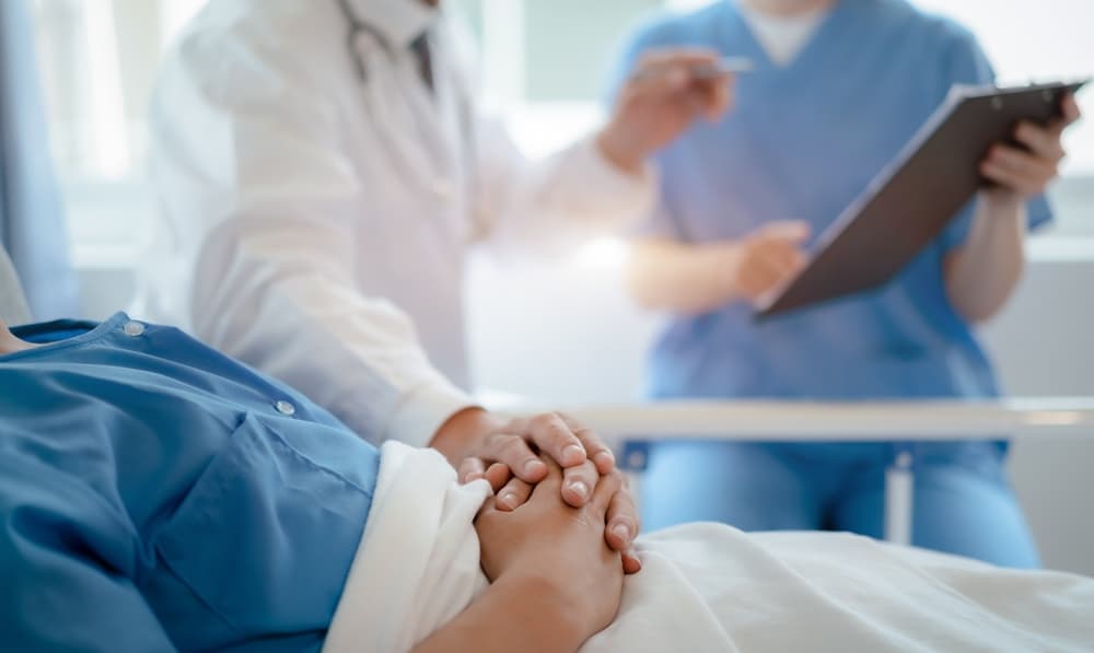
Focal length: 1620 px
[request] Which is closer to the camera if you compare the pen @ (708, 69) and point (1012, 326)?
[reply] The pen @ (708, 69).
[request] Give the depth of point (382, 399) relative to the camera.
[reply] About 142 cm.
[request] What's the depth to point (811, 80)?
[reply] About 196 cm.
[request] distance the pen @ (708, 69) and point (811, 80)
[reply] About 22 cm.
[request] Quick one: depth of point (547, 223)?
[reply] About 194 cm.
